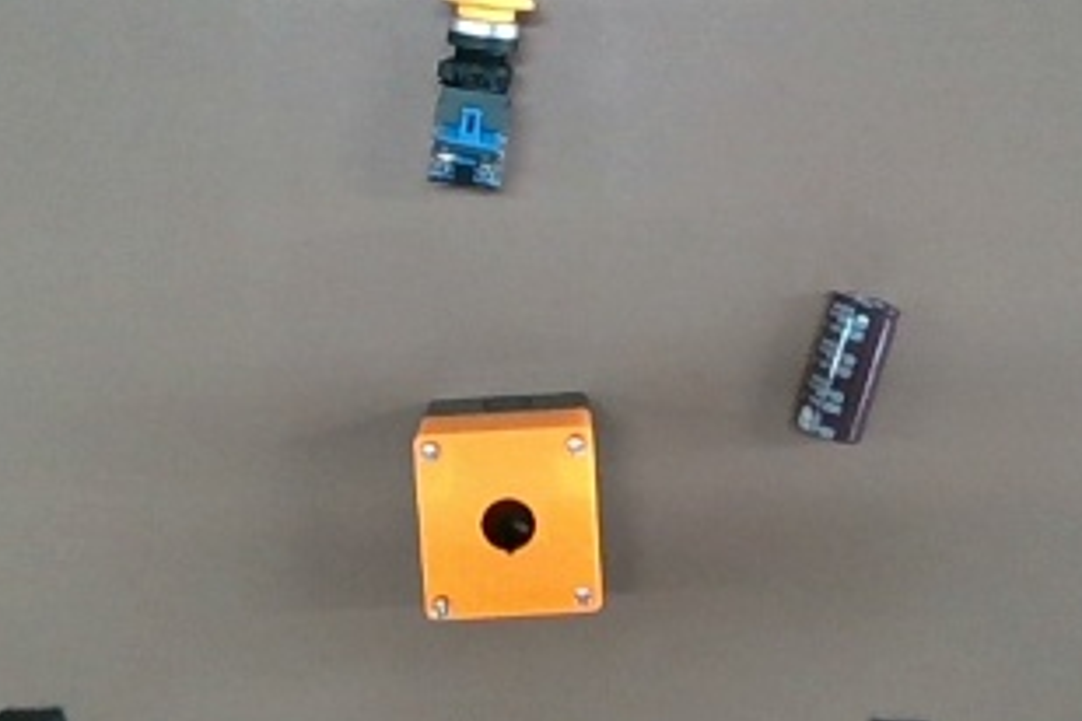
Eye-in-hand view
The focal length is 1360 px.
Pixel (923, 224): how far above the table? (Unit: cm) Its height is 0.0 cm.
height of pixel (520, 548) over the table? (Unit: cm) It's 6.2 cm up.
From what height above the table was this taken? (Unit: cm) The camera is at 58.9 cm.
